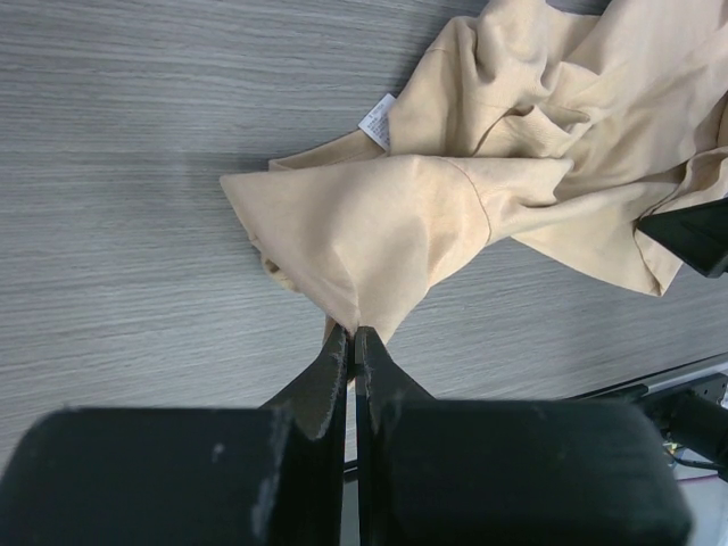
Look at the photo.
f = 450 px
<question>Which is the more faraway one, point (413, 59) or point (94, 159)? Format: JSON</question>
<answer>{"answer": "point (413, 59)"}</answer>
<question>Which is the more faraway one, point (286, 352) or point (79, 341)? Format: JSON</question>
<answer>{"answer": "point (286, 352)"}</answer>
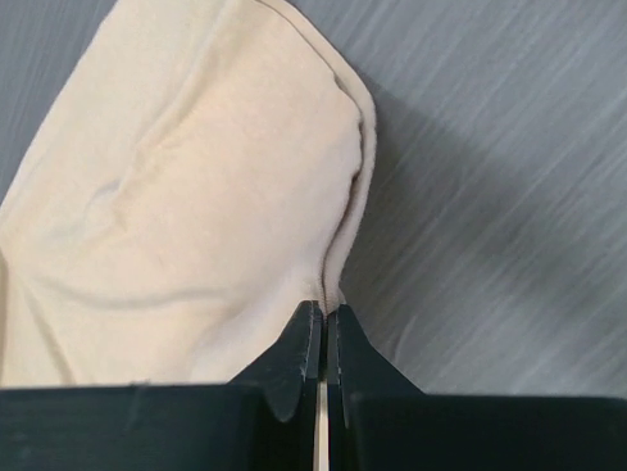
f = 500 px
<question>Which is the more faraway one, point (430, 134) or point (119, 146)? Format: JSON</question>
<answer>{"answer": "point (119, 146)"}</answer>
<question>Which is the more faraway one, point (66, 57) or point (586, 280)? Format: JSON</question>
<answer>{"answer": "point (66, 57)"}</answer>
